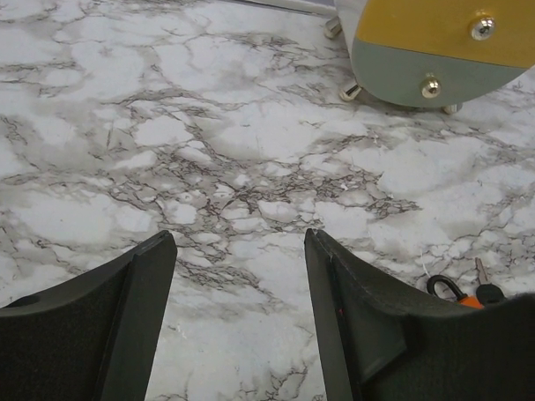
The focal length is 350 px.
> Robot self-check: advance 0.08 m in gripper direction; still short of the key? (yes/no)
no
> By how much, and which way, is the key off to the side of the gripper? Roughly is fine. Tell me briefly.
Best guess: 0.23 m to the right.
